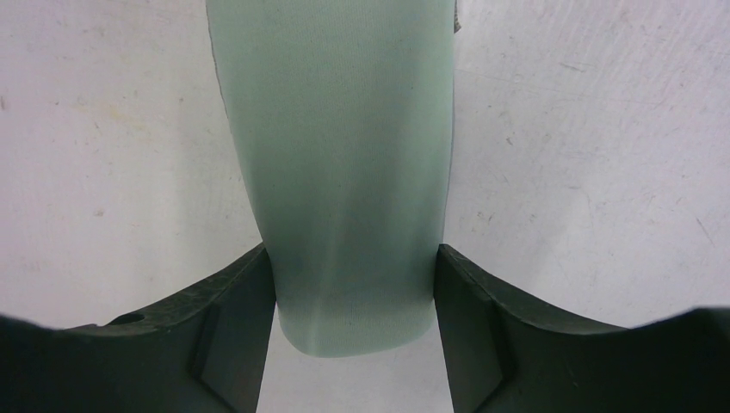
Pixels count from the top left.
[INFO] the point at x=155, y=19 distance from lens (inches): 5.6
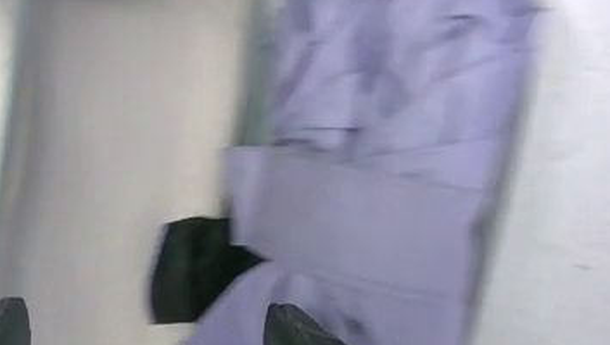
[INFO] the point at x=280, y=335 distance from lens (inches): 5.2
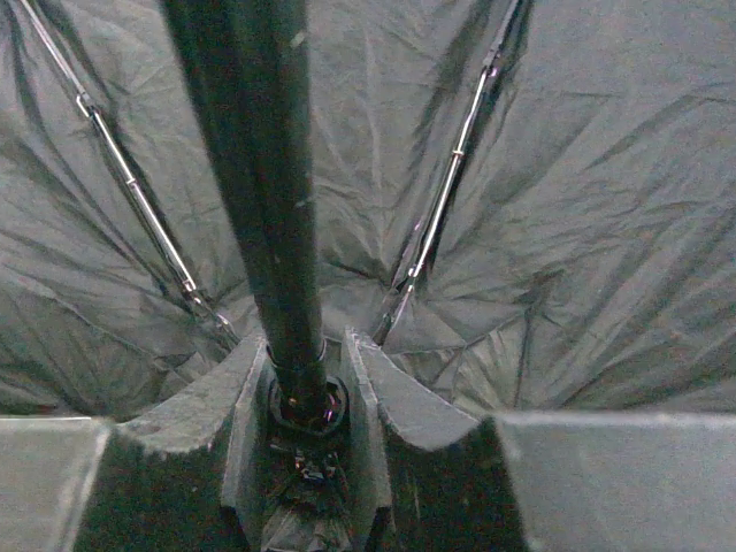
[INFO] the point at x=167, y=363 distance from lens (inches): 9.6
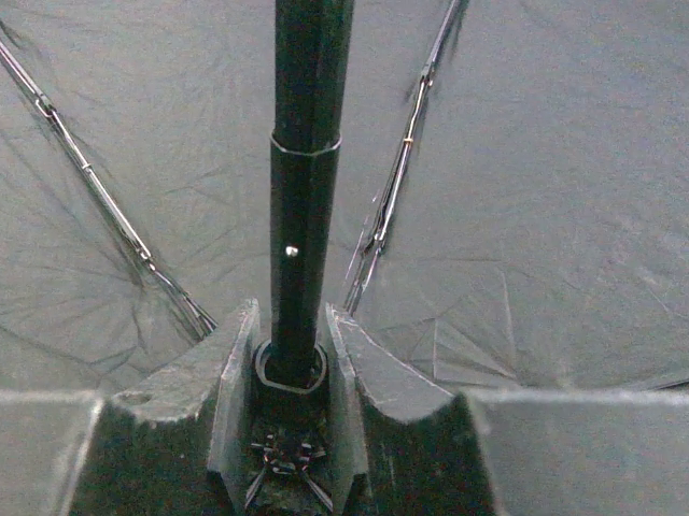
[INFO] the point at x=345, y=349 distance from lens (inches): 4.1
